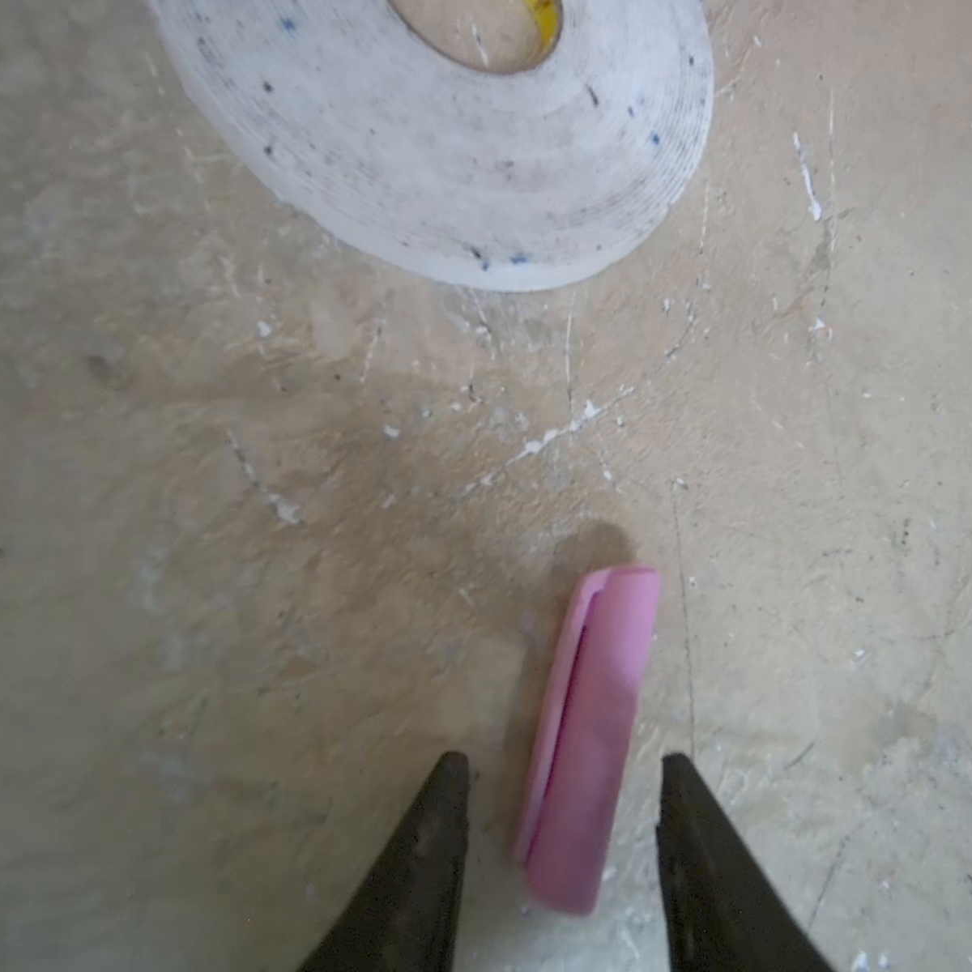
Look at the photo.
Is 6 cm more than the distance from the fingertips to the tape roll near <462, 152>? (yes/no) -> No.
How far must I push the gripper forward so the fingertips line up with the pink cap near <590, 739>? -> Roughly 6 mm.
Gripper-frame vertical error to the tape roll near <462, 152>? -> Up: 94 mm.
